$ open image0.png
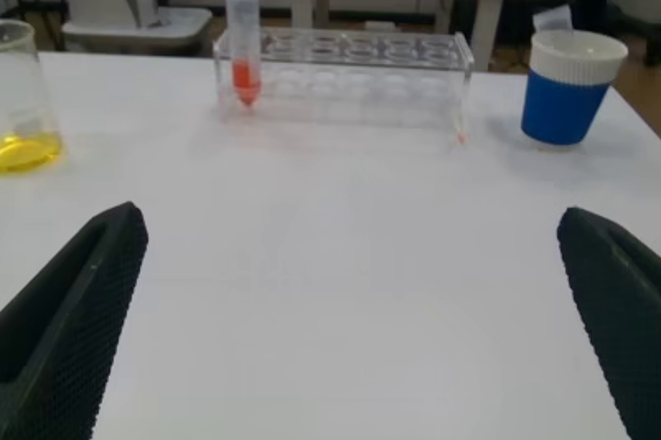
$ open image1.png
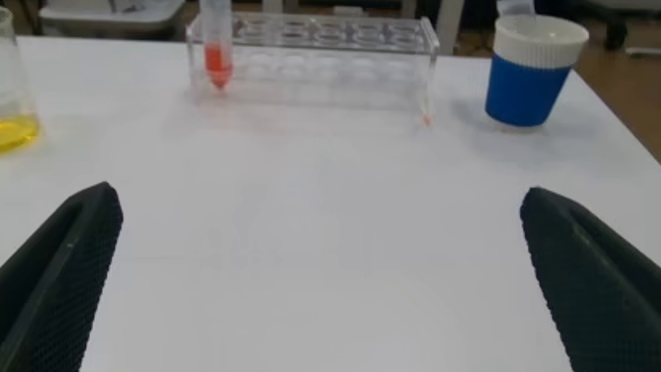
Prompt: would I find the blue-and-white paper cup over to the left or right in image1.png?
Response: right

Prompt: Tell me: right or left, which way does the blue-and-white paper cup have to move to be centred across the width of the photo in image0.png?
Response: left

